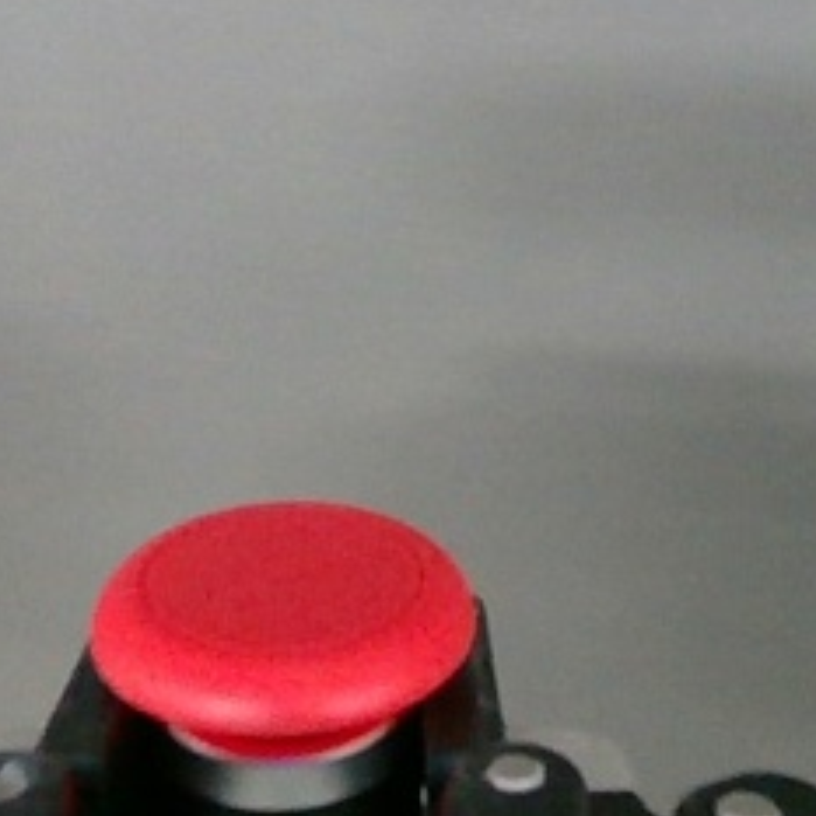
The true width of the red button is 3.9 centimetres.
The depth of the red button is 13.5 centimetres.
